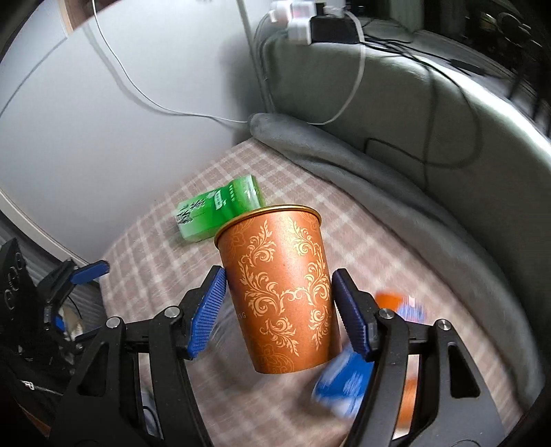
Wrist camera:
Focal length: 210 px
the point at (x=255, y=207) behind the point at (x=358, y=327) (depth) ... 7.2 inches
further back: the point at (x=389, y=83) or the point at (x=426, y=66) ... The point at (x=389, y=83)
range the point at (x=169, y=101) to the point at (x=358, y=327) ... 17.0 inches
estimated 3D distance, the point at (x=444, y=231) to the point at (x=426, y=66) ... 7.3 inches
